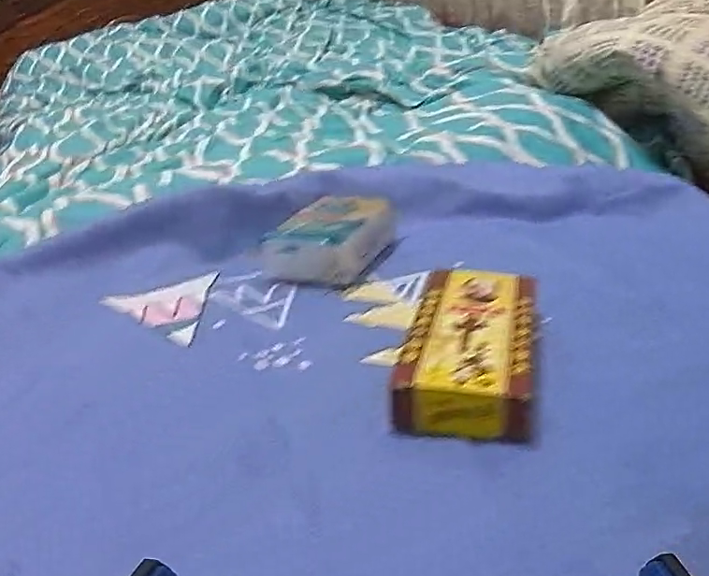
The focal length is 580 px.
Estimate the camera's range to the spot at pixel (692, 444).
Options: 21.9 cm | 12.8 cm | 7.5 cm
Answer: 21.9 cm
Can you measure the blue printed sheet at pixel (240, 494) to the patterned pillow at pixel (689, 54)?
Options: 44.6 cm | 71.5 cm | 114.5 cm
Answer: 71.5 cm
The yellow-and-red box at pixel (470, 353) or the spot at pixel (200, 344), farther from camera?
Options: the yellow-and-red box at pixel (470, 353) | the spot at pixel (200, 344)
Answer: the spot at pixel (200, 344)
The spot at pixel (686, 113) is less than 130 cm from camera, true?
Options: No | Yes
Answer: Yes
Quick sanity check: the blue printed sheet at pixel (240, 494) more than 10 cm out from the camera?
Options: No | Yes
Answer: Yes
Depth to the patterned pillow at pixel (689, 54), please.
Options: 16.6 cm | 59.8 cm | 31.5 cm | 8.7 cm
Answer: 59.8 cm
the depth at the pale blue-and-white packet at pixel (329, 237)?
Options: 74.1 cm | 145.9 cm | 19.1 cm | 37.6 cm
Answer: 37.6 cm
